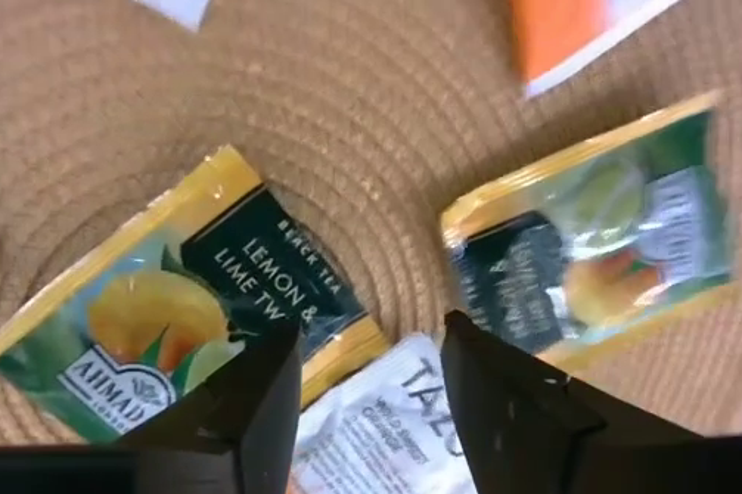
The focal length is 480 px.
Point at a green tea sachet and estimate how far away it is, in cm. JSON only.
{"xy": [589, 245], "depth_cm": 13.5}
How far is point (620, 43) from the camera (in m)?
0.12
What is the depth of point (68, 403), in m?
0.12
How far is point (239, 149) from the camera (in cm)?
11.6
